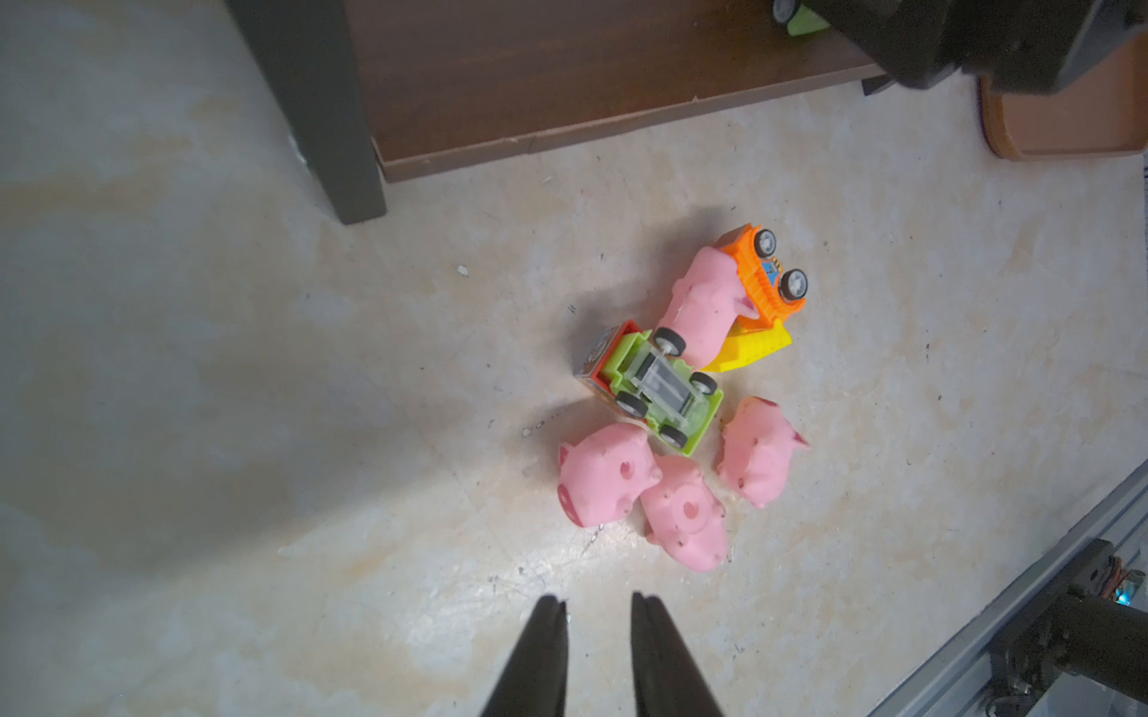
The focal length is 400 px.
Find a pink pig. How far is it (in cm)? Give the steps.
Location: (759, 437)
Opposite edges: (733, 489), (782, 414)
Size in pixels = √((782 − 733)² + (489 − 414)²) = 90 px
Physical size ≈ 3.9 cm
Distance from the camera = focal length × physical size / size in pixels = 400 × 3.9 / 90 = 17.3 cm
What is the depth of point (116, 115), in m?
0.112
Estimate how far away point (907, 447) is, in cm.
26.2
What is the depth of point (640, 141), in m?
0.177
